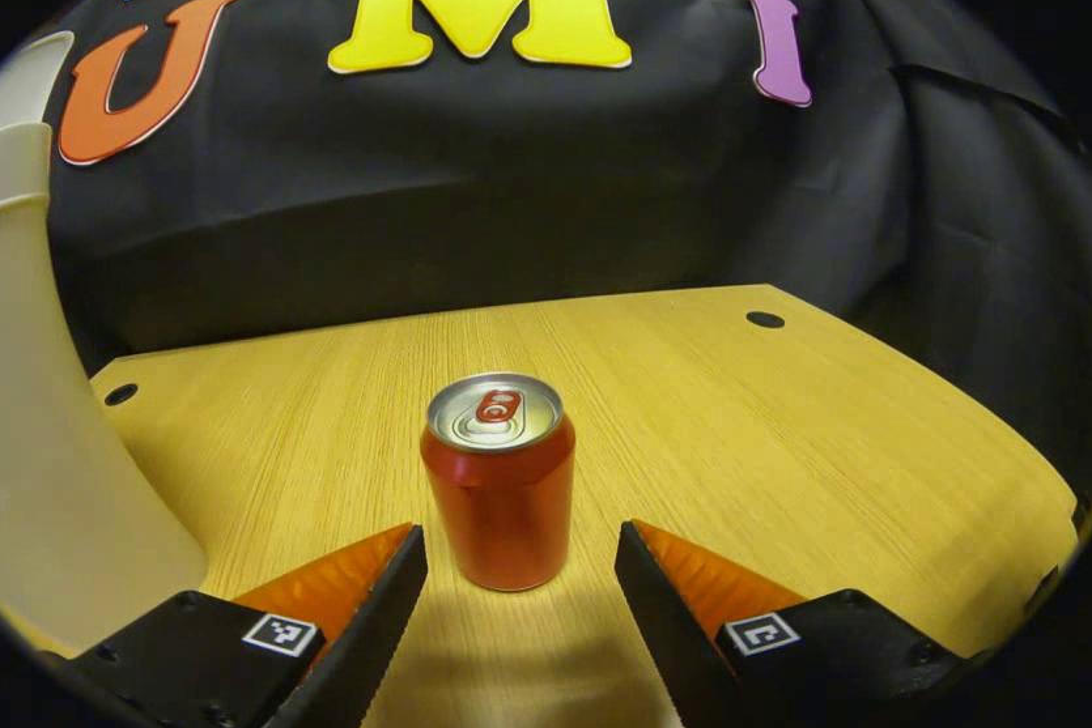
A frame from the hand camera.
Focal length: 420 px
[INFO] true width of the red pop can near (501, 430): 56 millimetres.
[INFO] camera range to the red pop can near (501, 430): 152 millimetres.
